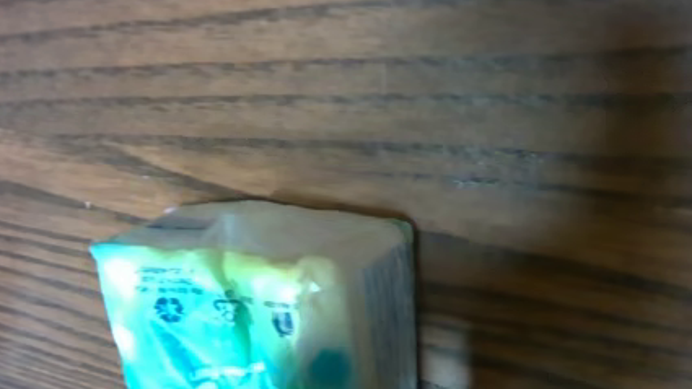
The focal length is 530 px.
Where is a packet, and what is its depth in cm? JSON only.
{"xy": [258, 288], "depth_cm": 8.1}
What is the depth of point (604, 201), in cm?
8.2
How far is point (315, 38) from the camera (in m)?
0.090
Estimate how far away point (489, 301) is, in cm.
9.4
